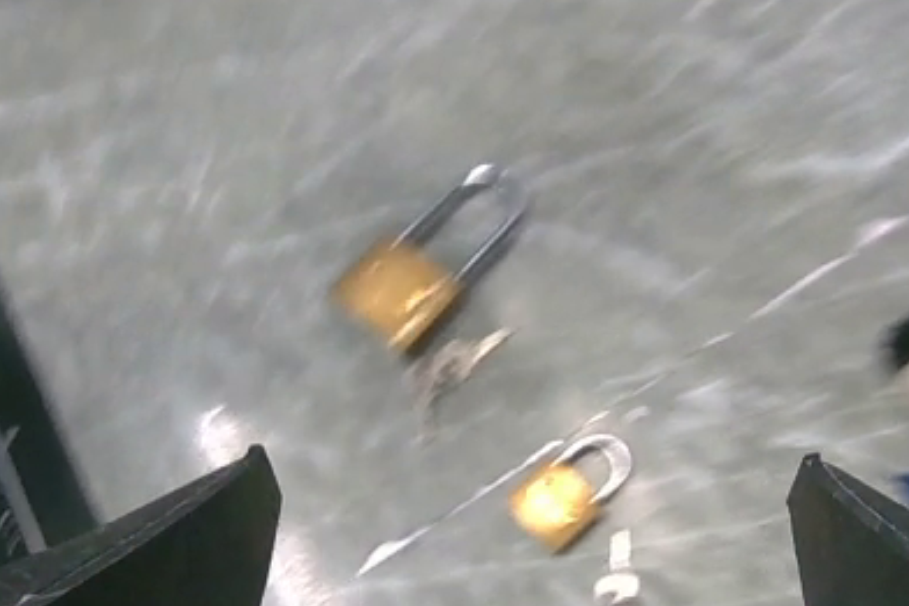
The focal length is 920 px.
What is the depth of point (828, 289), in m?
0.467
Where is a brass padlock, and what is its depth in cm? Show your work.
Position in the image: (557, 502)
Edge pixels: (529, 531), (619, 441)
Size in the image = sqrt((619 - 529)**2 + (531 - 441)**2) = 127 px
Actual size ~ 6.3 cm
Distance from the camera = focal length * actual size / size in the image = 920 * 6.3 / 127 = 45.6 cm
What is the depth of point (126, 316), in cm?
50.1
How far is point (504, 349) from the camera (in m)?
0.472
